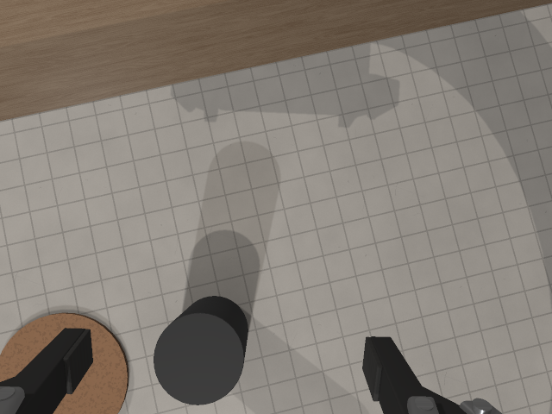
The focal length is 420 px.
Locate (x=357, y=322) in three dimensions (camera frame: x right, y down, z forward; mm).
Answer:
(66, 94, 338)

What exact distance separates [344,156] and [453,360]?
189 mm

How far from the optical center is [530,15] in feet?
1.201

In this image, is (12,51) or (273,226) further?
(12,51)

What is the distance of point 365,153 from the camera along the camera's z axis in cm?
35.0

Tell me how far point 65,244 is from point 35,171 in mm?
65

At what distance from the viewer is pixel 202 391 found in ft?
0.828

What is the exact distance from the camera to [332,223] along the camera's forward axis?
344mm

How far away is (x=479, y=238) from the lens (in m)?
0.348

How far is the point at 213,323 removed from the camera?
25.6 centimetres

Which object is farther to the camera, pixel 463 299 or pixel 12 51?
pixel 12 51

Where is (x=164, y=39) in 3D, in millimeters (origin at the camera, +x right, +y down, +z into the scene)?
(-284, -426, 1055)

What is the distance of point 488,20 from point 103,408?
455 mm

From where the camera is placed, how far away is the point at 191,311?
0.870ft

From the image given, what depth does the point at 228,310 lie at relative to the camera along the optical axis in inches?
11.58

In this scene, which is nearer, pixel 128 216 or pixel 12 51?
pixel 128 216

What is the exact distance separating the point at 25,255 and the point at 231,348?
197 mm
